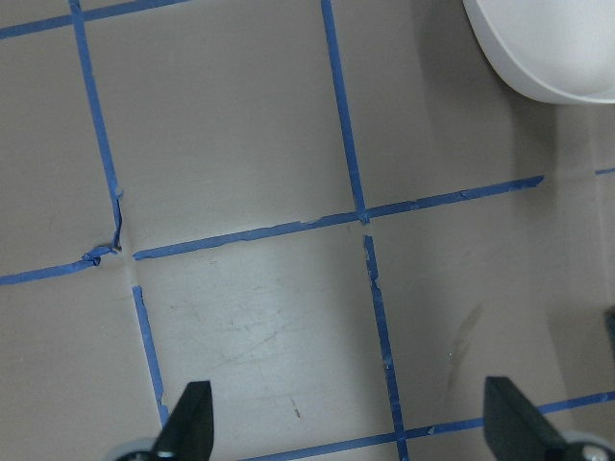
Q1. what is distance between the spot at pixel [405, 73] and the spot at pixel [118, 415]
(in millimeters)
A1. My estimate is 455 millimeters.

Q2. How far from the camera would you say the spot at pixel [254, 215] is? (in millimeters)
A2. Its depth is about 447 millimeters.

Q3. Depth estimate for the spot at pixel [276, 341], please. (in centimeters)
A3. The spot at pixel [276, 341] sits about 45.9 centimeters away.

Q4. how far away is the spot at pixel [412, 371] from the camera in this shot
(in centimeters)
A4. 46.2 centimeters or so.

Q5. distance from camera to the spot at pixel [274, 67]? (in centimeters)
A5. Around 43.3 centimeters.

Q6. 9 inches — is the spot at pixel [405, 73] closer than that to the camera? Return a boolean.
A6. False

